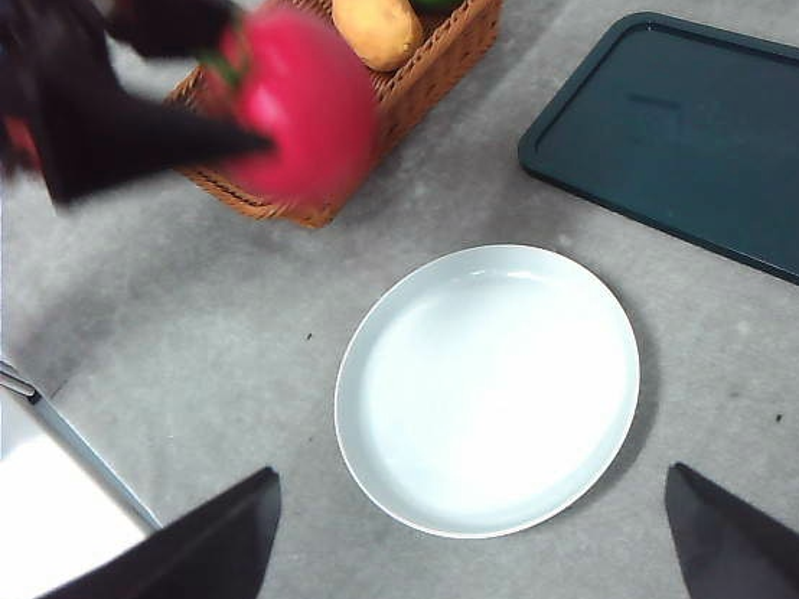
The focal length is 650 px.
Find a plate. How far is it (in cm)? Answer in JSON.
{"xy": [488, 390], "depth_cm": 39.3}
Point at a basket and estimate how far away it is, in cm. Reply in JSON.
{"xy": [420, 58], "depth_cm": 46.6}
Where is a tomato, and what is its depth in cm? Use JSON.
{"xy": [297, 103], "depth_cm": 25.3}
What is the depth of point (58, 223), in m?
0.600
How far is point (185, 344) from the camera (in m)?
0.486
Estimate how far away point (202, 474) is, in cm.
42.8
